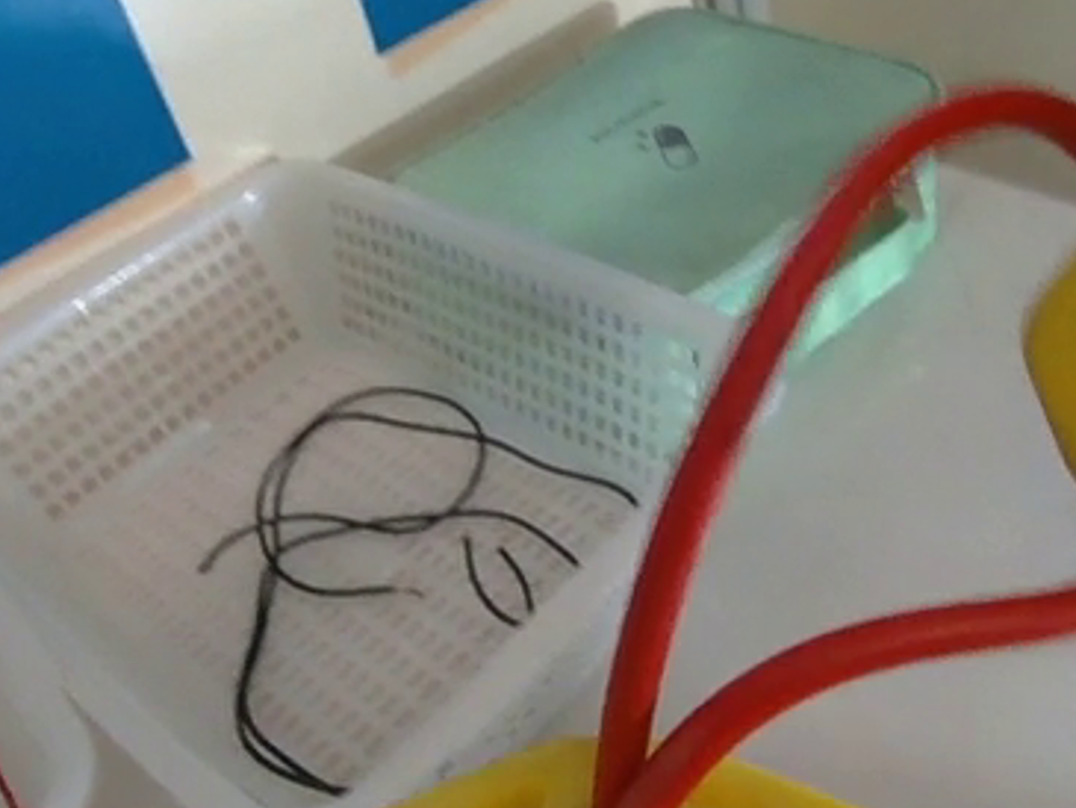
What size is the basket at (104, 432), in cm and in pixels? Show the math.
Real size ≈ 26.1 cm
Edge pixels: (68, 678), (611, 272)
Size in pixels = √((611 - 68)² + (678 - 272)²) = 678 px
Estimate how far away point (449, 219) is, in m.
0.558
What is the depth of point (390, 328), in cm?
63.1
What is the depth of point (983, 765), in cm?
42.1
